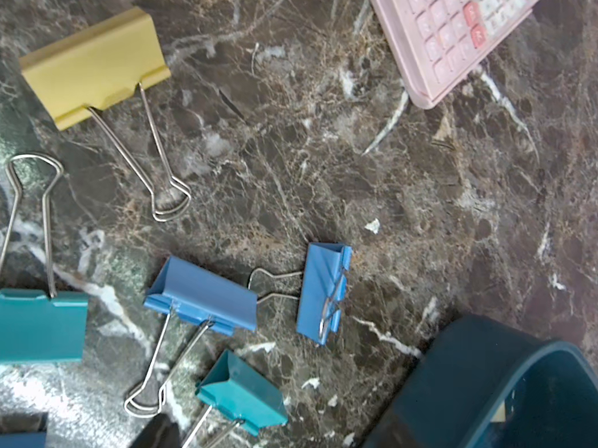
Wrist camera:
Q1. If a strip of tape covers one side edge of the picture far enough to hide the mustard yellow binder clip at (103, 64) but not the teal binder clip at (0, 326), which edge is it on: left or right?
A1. Right.

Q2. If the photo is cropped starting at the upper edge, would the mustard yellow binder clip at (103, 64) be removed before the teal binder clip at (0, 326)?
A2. Yes.

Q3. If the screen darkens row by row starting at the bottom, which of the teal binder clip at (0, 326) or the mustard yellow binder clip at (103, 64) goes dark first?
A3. The teal binder clip.

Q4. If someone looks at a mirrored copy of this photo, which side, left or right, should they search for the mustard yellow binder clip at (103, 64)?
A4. Right.

